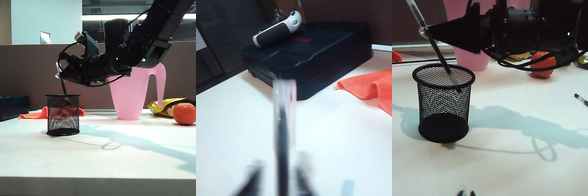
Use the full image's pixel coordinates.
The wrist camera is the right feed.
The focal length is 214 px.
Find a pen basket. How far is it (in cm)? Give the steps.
Location: (443, 109)
Endpoints: (443, 66), (443, 143)
Apparent size = 143 - 66 = 77 px
Real size ≈ 12.1 cm
Distance from the camera = focal length * real size / apparent size = 214 * 12.1 / 77 = 33.6 cm
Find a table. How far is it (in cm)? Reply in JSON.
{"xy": [520, 179], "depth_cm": 29.2}
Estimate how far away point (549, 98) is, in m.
0.514
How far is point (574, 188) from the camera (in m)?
0.291
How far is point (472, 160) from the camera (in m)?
0.310
